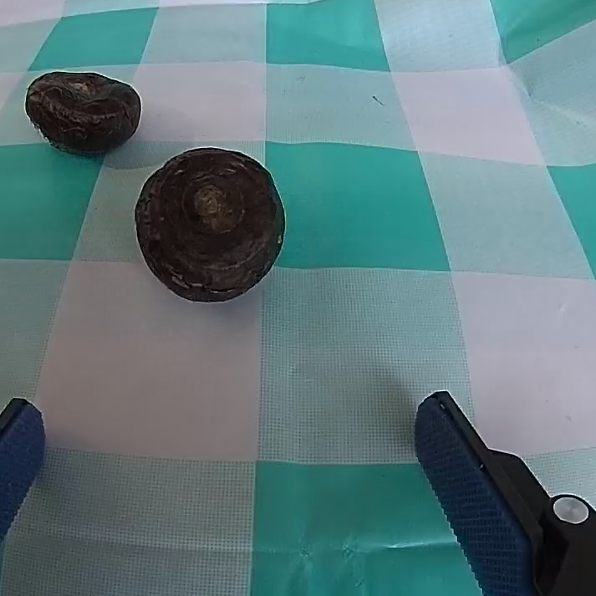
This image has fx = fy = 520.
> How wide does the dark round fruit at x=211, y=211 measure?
approximately 0.039 m
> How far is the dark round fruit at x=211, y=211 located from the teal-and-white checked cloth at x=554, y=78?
approximately 0.168 m
